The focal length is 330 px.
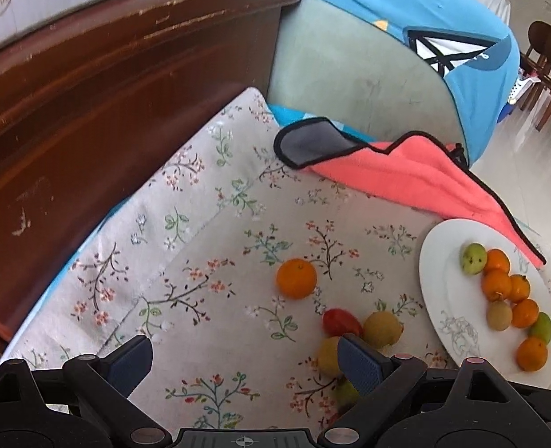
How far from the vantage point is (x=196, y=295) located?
0.23m

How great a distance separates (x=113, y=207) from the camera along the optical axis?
9.28 inches

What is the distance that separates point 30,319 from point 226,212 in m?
0.18

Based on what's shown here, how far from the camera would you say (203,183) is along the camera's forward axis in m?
0.28

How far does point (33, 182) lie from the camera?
15.3cm

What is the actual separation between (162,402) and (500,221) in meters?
0.41

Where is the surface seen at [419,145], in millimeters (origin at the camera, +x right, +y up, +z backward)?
(170, 95, -359)

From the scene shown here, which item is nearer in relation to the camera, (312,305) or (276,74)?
(312,305)

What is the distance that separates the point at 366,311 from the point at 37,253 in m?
0.24

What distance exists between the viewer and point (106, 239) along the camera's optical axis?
0.704ft

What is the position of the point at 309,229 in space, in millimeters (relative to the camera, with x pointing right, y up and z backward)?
(30, -5, -292)

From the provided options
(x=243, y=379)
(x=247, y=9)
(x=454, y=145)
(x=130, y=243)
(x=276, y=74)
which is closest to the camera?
(x=243, y=379)

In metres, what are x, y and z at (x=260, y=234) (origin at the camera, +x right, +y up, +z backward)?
(-0.013, -0.009, -0.279)

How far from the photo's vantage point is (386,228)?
31.6cm

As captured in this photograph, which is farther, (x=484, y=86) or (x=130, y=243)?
(x=484, y=86)

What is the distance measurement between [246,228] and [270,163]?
9.9 centimetres

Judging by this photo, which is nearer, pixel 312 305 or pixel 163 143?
pixel 312 305

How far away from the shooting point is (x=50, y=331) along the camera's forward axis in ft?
0.56

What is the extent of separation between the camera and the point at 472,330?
247 millimetres

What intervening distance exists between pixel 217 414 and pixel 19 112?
0.661ft

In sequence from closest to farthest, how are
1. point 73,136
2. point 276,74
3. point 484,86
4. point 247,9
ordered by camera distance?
1. point 73,136
2. point 247,9
3. point 484,86
4. point 276,74

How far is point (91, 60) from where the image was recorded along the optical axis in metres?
0.14

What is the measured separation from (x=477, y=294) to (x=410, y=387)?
0.848 ft
